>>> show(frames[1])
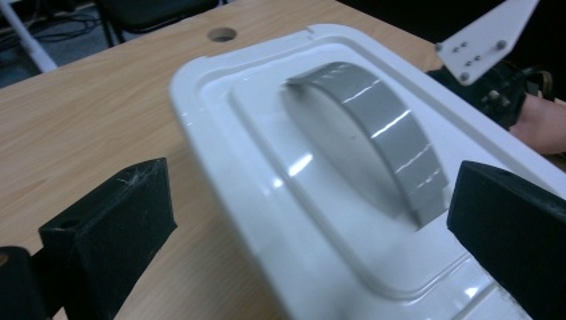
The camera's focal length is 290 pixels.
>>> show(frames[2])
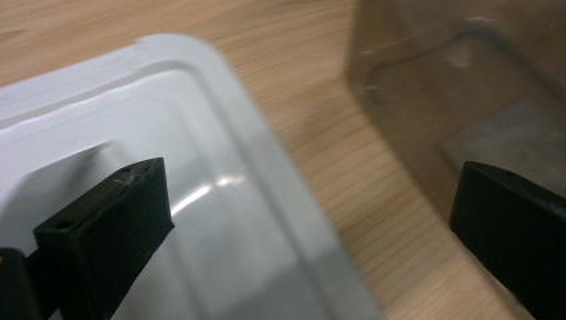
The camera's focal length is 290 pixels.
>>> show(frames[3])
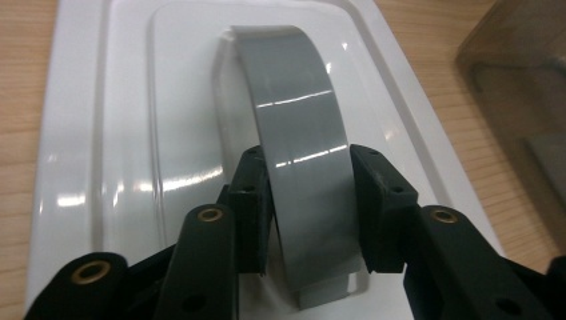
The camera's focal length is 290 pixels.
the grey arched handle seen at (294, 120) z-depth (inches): 3.2
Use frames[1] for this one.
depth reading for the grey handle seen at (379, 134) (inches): 5.2
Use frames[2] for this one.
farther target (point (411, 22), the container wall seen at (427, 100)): point (411, 22)
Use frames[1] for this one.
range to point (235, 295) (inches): 9.5
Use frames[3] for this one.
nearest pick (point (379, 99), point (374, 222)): point (374, 222)
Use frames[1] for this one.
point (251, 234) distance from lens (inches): 5.2
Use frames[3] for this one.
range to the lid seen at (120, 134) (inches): 4.7
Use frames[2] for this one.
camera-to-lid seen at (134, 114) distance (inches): 6.2
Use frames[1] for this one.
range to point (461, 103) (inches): 7.5
